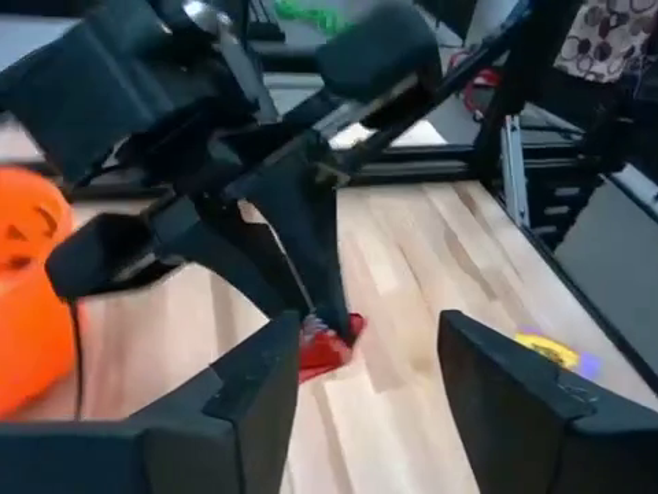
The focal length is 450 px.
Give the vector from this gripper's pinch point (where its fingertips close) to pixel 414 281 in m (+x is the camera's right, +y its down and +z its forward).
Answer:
(0.086, 0.019, 0.394)

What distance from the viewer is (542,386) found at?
67 millimetres

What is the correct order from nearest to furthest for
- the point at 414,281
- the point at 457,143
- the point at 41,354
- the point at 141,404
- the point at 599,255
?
1. the point at 41,354
2. the point at 141,404
3. the point at 414,281
4. the point at 457,143
5. the point at 599,255

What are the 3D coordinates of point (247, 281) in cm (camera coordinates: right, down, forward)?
(-3.3, 1.4, 18.0)

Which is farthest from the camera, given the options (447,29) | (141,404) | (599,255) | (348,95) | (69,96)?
(447,29)

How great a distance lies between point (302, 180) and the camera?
6.92 inches

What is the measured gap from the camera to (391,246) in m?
0.545

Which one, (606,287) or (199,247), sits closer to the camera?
(199,247)

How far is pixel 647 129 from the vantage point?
2.325 ft

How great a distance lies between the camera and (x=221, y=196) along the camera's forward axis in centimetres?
18.9

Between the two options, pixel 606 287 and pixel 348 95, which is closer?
pixel 348 95

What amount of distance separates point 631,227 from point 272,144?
2.497m

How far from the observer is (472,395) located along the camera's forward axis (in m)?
0.085

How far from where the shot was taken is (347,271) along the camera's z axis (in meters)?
0.503

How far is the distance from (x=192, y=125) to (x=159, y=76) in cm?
3.6

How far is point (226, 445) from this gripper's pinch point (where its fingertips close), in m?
0.059

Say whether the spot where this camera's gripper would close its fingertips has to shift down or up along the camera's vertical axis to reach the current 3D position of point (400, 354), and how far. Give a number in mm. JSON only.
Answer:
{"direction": "down", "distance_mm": 84}

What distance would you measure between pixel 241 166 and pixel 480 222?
0.481 m

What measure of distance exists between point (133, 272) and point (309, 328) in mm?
101

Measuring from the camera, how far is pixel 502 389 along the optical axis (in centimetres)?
7.3

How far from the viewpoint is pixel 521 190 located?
61.2 cm

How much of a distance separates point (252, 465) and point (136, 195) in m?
0.543

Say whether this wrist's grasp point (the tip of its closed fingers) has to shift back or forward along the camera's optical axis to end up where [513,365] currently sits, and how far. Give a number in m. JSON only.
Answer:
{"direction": "back", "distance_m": 0.035}

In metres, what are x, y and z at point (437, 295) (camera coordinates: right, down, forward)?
(0.121, 0.054, 0.493)

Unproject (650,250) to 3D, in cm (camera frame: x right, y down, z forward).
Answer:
(149.7, 1.6, 204.5)

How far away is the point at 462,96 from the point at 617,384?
8.686 feet
